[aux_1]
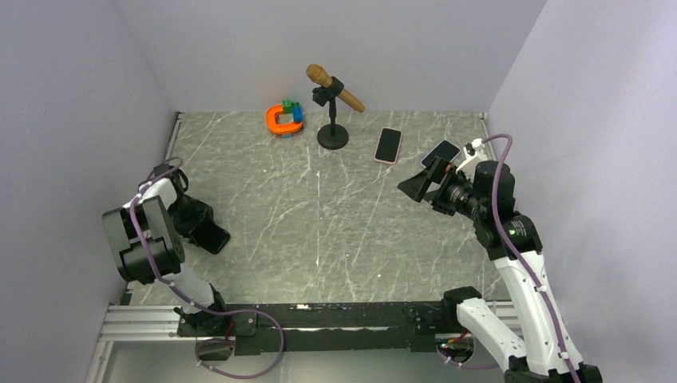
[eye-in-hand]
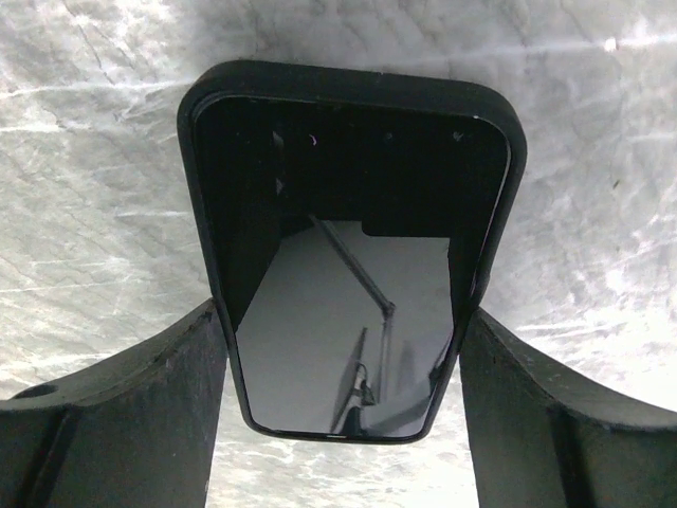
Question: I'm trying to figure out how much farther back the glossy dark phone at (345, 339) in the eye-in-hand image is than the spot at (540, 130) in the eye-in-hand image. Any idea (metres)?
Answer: About 0.036 m.

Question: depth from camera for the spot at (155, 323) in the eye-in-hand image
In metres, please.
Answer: That's 0.160 m.

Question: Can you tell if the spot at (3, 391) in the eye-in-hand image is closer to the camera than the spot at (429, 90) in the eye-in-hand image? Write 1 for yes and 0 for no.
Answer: 0

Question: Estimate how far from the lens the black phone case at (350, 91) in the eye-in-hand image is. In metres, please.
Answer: About 0.096 m.

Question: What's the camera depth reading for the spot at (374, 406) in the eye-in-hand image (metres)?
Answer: Its depth is about 0.169 m.

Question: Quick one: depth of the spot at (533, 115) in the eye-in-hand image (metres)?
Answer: I'd estimate 0.106 m.

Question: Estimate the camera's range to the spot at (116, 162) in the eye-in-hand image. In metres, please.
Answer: Maybe 0.117 m.

